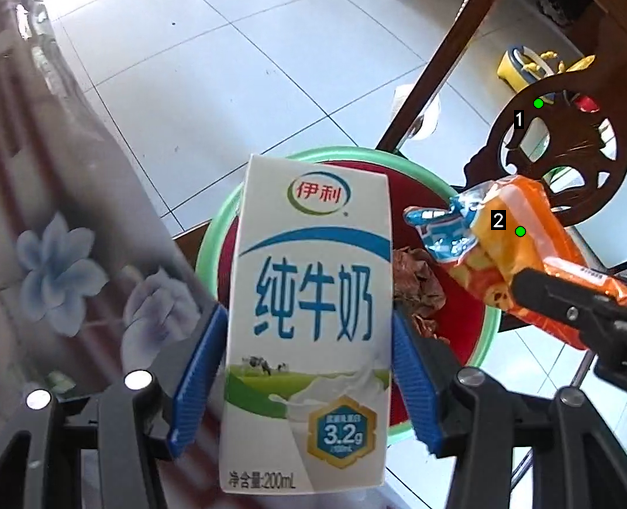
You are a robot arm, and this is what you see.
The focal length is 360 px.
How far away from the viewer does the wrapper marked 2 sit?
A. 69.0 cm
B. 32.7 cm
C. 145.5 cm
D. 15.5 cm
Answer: D
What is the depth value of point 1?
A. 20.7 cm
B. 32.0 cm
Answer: B
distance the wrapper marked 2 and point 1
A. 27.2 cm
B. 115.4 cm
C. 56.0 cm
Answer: A
